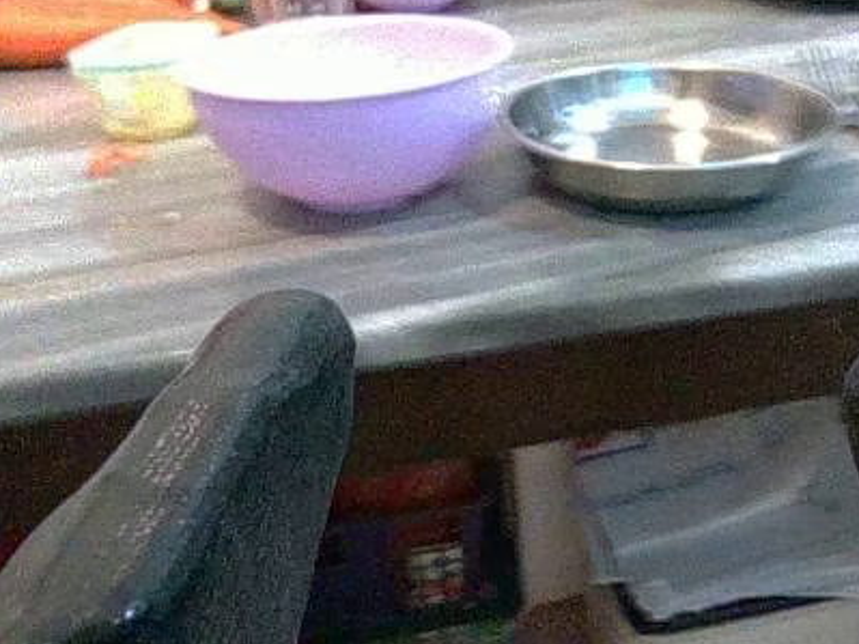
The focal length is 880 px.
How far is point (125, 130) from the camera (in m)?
0.48
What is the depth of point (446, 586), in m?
1.06
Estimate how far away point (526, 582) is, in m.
1.04
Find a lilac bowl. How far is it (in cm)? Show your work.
Location: (345, 115)
Edges: (199, 114), (494, 114)
Size in pixels = 494 - 199 = 295 px
Physical size ~ 12.1 cm
Distance from the camera = focal length * physical size / size in pixels = 880 * 12.1 / 295 = 36.1 cm
